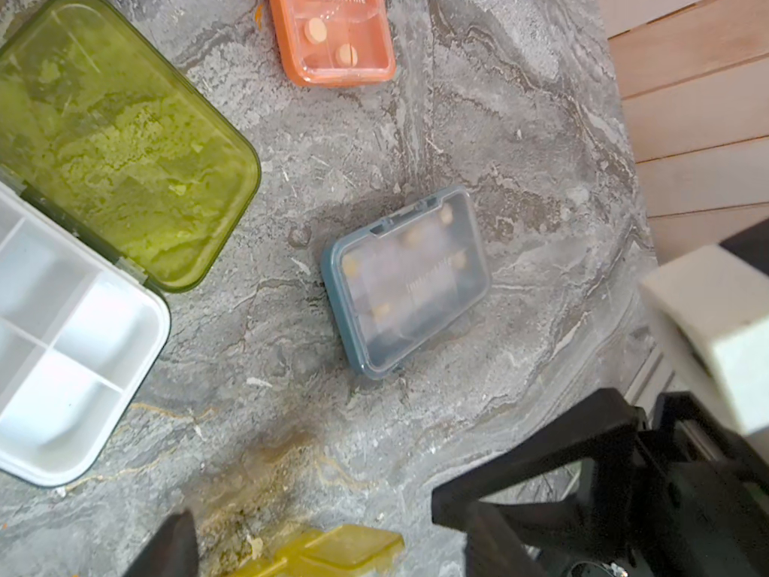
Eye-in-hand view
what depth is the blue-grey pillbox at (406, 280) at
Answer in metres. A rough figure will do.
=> 0.26 m, roughly.
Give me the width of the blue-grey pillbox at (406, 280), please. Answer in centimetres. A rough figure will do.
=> It measures about 6 cm.
